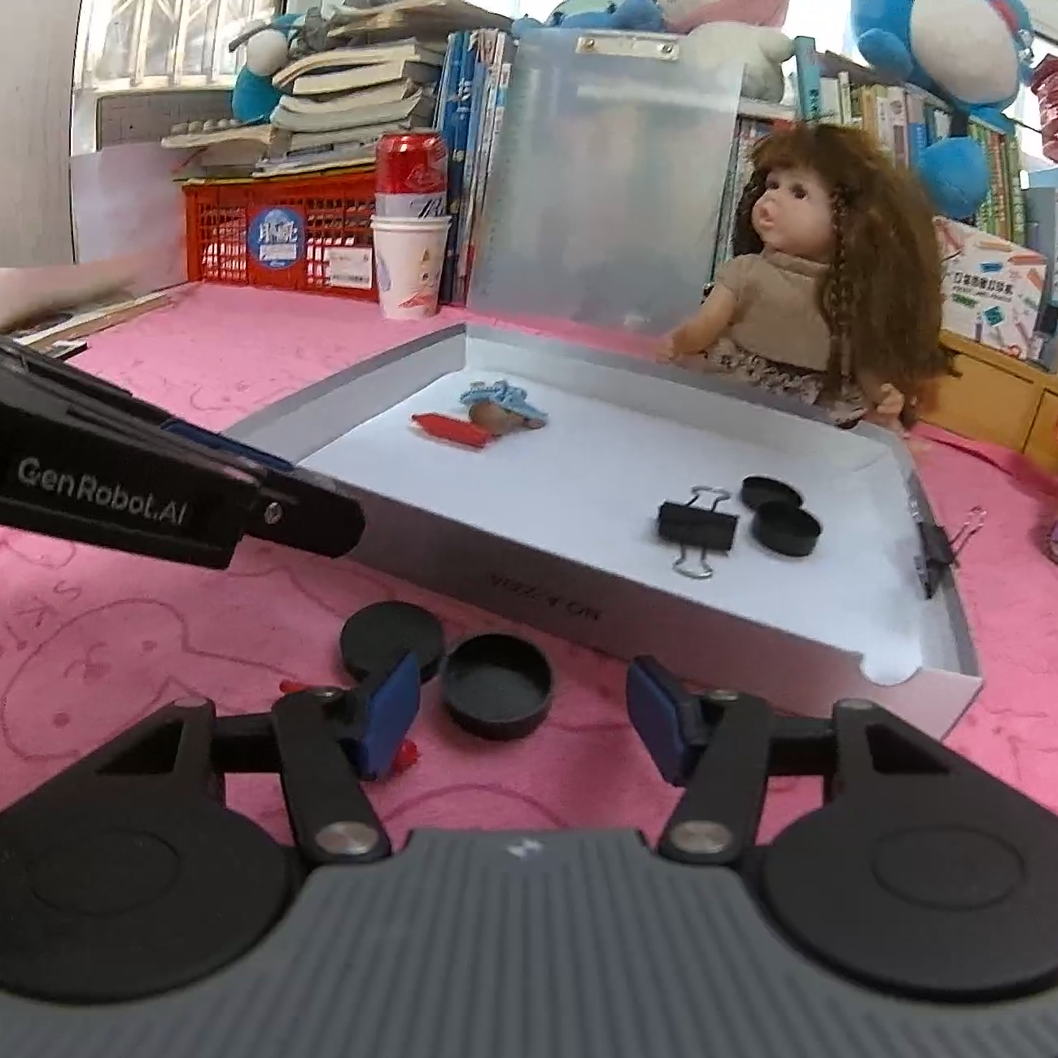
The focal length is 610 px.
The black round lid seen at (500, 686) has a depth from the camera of 0.163 meters.
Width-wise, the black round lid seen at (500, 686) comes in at 0.031 meters.
